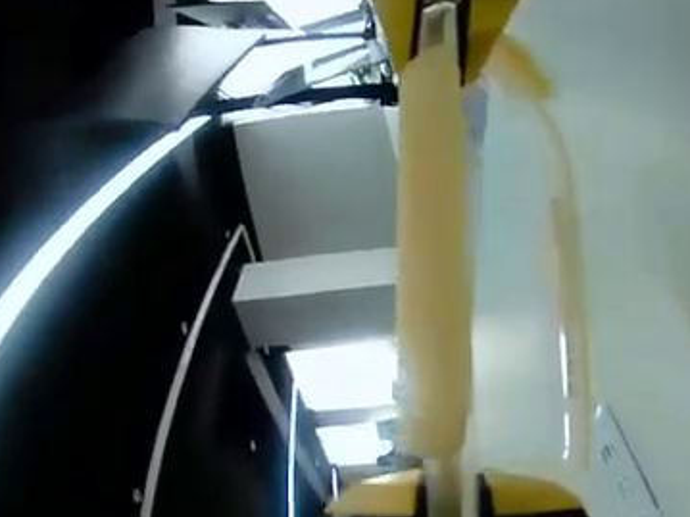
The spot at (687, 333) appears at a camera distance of 0.19m.
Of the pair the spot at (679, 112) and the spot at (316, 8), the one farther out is the spot at (316, 8).
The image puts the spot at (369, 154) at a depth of 5.15m.
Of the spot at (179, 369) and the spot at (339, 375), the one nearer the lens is the spot at (179, 369).
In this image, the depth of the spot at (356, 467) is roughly 6.06m.
